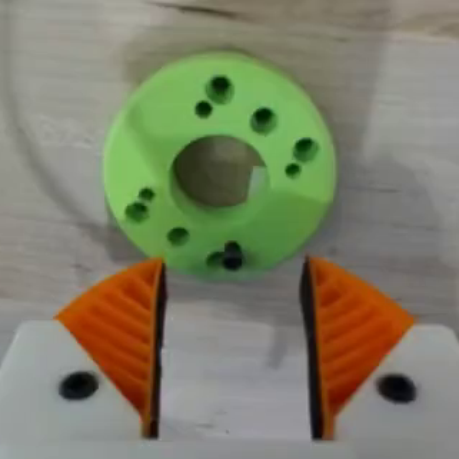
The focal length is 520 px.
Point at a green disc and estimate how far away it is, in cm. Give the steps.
Position in the image: (216, 95)
Opposite edges: (122, 111), (320, 223)
Size in pixels = sqrt((320 - 122)**2 + (223 - 111)**2) = 227 px
True size ~ 8.6 cm
Distance = focal length * true size / size in pixels = 520 * 8.6 / 227 = 19.7 cm
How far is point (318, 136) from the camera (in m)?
0.19
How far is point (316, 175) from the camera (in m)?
0.20
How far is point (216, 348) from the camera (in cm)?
26.5
